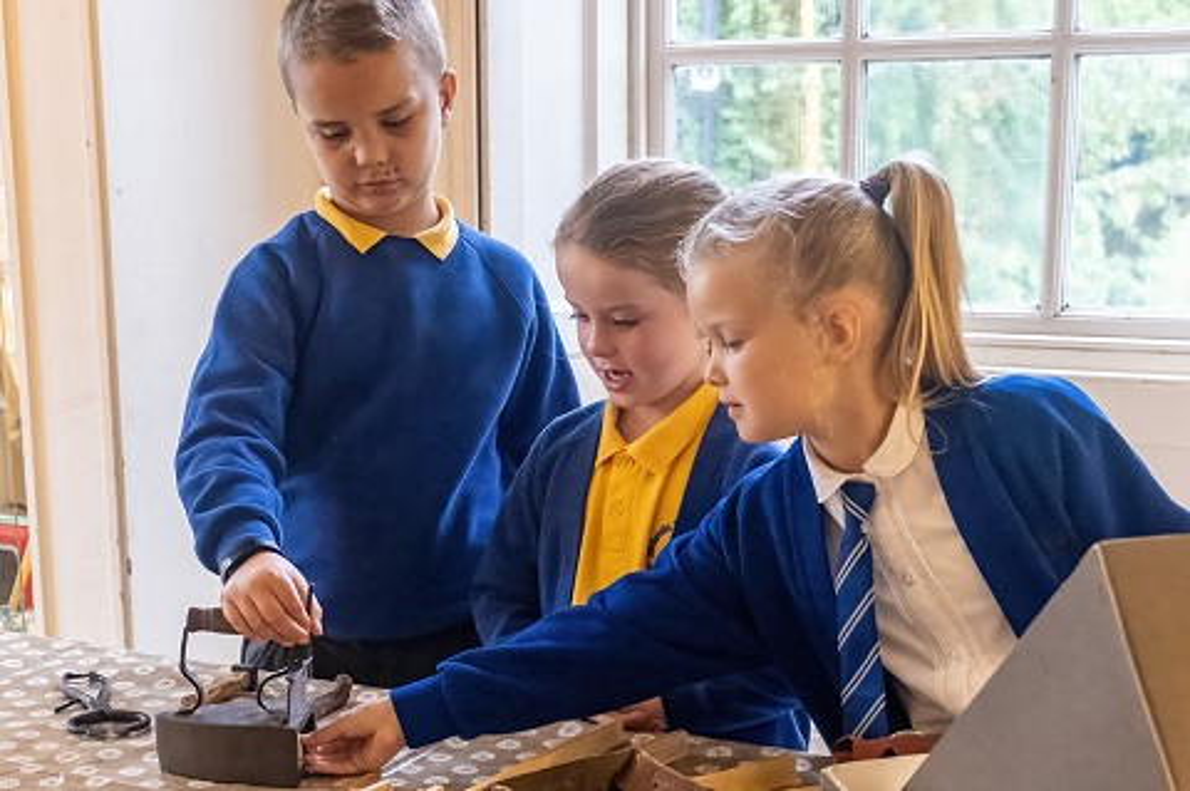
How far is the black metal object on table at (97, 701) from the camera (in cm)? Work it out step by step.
Edges: (57, 713), (146, 713)
True span ≈ 7.7 cm
Span in pixels = 146 − 57 = 89 px
Focal length ≈ 1520 px
Depth = focal length × true span ÷ span in pixels = 1520 × 7.7 ÷ 89 = 131.5 cm
